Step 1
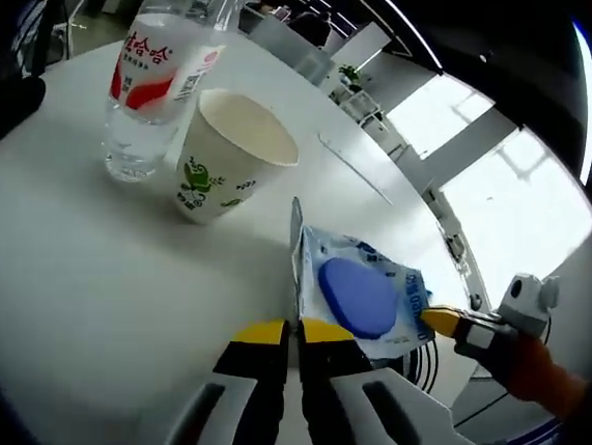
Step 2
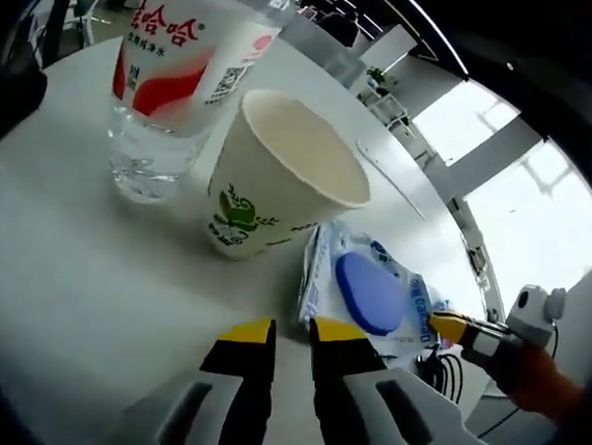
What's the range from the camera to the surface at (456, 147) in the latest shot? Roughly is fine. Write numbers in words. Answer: One hundred six inches.
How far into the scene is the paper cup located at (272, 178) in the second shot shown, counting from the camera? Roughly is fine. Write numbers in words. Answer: Three inches.
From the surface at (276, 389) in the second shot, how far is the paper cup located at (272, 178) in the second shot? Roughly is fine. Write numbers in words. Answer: Five inches.
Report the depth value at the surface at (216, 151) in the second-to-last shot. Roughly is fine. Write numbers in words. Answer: Four inches.
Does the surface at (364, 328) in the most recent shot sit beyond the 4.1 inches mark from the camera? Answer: Yep.
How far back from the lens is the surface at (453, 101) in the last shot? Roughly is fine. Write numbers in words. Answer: One hundred eighteen inches.
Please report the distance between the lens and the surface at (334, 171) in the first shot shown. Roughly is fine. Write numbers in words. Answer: Sixteen inches.
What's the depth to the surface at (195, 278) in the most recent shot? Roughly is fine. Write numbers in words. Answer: Four inches.
